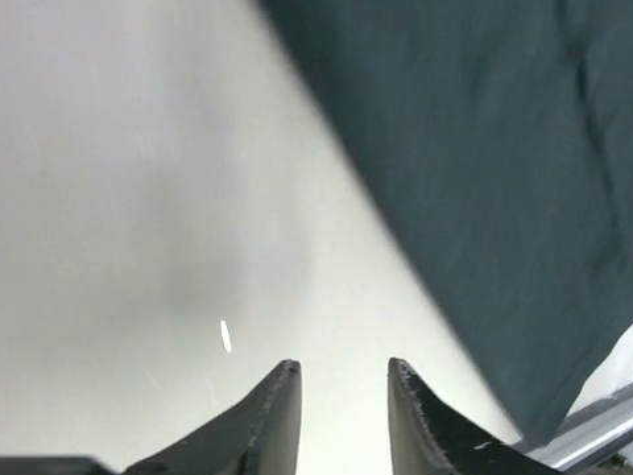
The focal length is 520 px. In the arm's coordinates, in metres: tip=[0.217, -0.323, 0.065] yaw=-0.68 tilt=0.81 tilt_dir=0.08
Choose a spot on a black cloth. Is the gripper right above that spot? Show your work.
Black cloth: pixel (538, 136)
Where the gripper would land: (260, 321)
Error right in the picture ≈ 0.144 m
Error up in the picture ≈ 0.061 m
Picture right, in the arm's axes = (cos(yaw), sin(yaw)) = (cos(-0.68), sin(-0.68)) = (0.778, -0.629)
Picture up, in the arm's axes = (-sin(yaw), cos(yaw)) = (0.629, 0.778)
Move = error right * picture right + error up * picture up = 0.144 * (0.778, -0.629) + 0.061 * (0.629, 0.778) = (0.150, -0.043) m
New position = tip + move = (0.217, -0.323) + (0.150, -0.043) = (0.367, -0.366) m
Distance to move = sqrt(0.150^2 + (-0.043)^2) = 0.156 m
Lined up (within 0.02 m)? 0.156 >= 0.02, so no
